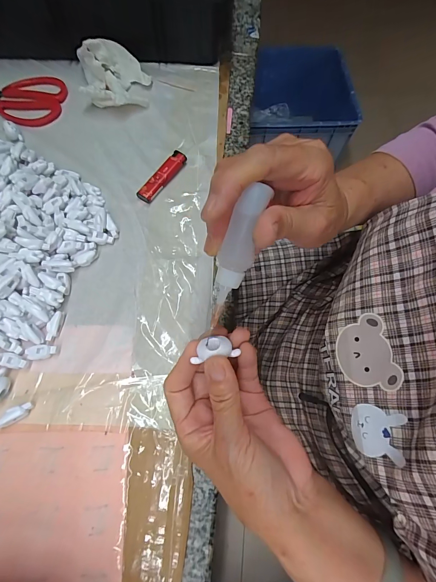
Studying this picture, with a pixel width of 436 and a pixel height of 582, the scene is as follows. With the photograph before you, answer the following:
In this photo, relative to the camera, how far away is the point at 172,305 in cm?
29.4

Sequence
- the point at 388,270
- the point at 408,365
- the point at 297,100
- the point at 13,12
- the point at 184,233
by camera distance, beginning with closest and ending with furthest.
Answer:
the point at 408,365
the point at 388,270
the point at 184,233
the point at 13,12
the point at 297,100

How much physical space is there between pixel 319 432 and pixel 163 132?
0.399m

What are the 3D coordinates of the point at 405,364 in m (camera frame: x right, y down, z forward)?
(0.121, 0.047, 0.191)

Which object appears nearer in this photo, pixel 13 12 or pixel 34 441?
pixel 34 441

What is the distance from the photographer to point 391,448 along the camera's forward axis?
18.5cm

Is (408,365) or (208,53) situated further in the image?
(208,53)

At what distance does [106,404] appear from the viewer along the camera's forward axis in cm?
26.0

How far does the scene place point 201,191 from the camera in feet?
1.155

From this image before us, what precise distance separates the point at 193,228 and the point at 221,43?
35.3 cm

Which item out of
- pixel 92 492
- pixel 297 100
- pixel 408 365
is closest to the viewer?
pixel 408 365

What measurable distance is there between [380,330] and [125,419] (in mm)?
217

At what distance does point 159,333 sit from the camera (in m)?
0.287

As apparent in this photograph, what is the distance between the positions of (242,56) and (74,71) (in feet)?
0.836

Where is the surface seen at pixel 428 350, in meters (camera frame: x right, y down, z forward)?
(0.130, 0.037, 0.183)

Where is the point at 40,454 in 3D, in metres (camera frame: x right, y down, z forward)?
(-0.148, 0.136, 0.247)

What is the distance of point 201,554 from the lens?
0.231 meters

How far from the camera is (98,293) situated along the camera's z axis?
301 mm

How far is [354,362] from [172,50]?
472mm

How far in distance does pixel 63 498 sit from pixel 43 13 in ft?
1.791

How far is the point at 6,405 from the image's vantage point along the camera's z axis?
261 millimetres

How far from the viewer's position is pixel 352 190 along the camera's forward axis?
0.237 metres
